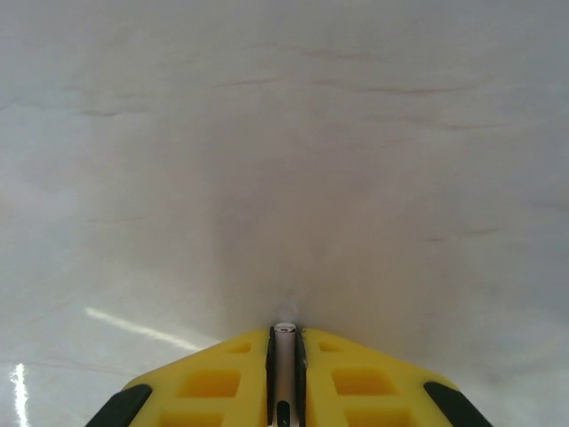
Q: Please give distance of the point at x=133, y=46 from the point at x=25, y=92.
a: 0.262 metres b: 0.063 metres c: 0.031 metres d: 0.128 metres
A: c
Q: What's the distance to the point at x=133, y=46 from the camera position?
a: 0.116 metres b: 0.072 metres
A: b
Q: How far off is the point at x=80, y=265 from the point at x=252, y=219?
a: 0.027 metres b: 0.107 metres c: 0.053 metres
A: c
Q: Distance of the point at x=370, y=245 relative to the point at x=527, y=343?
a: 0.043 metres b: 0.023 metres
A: a
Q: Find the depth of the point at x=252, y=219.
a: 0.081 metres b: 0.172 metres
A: a
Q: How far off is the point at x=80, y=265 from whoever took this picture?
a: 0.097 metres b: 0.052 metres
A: a
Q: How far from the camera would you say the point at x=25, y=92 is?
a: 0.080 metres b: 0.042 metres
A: a
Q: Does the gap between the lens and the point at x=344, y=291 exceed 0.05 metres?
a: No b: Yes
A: b
